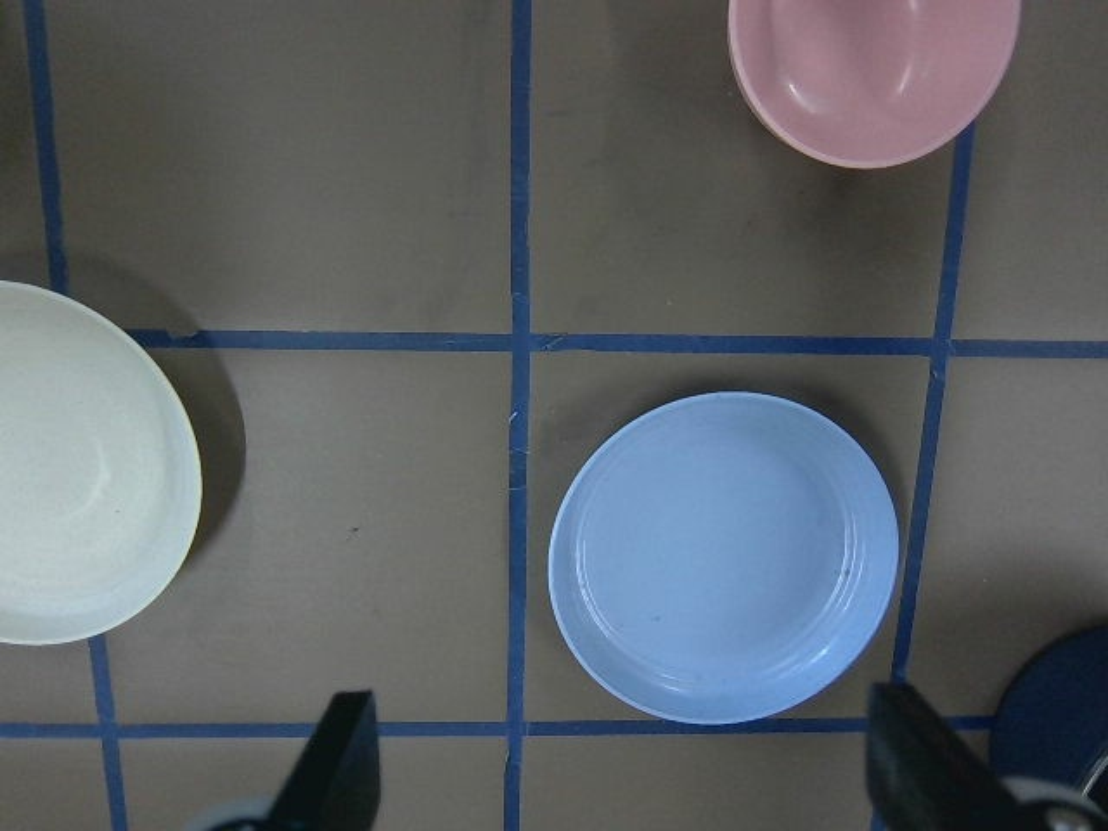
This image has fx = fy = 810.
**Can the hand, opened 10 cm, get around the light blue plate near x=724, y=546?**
no

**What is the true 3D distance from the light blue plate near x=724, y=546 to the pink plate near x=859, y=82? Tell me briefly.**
26.3 cm

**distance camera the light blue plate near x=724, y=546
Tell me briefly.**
Depth: 47.6 cm.

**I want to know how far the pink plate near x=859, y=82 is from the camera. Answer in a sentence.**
That's 41.4 cm.

